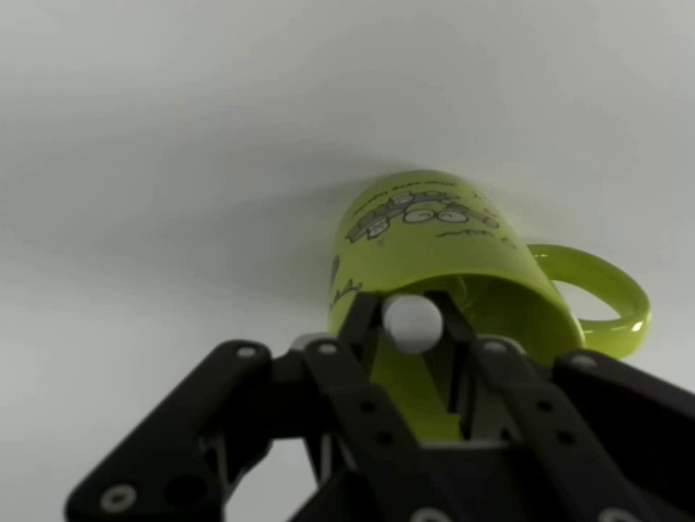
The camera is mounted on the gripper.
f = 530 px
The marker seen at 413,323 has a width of 1.6 centimeters.
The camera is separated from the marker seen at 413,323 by 14.5 centimeters.
